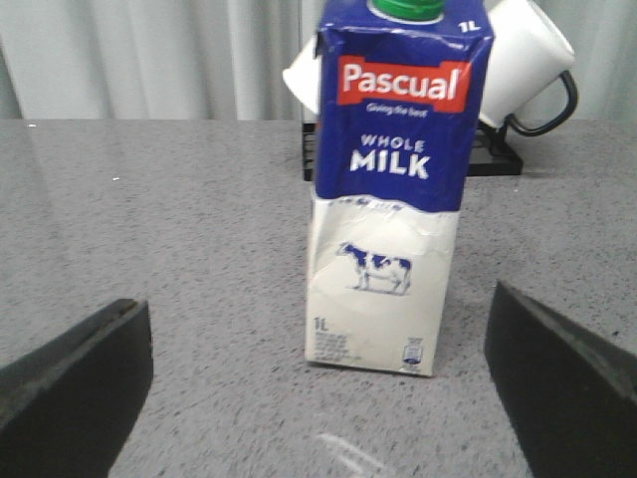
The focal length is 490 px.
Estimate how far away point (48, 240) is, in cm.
41.2
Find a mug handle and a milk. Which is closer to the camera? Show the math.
Mug handle: pixel (569, 84), depth ≈ 42.7 cm
Milk: pixel (401, 92), depth ≈ 20.4 cm
Compare the depths: 20.4 < 42.7
Closer: milk
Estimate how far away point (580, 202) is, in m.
0.45
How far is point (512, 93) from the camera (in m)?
0.43
